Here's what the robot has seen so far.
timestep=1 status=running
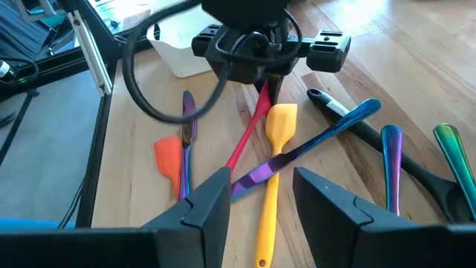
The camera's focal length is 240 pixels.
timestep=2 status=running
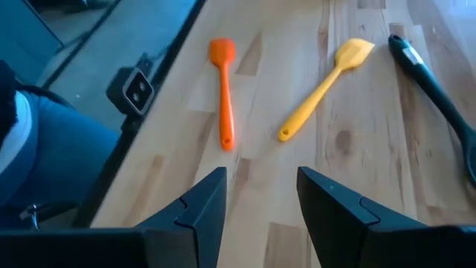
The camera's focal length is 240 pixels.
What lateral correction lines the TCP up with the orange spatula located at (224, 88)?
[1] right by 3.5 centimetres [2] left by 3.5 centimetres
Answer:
[2] left by 3.5 centimetres
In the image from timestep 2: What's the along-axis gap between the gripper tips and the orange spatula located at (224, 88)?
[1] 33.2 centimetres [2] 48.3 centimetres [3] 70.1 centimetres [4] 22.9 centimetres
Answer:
[4] 22.9 centimetres
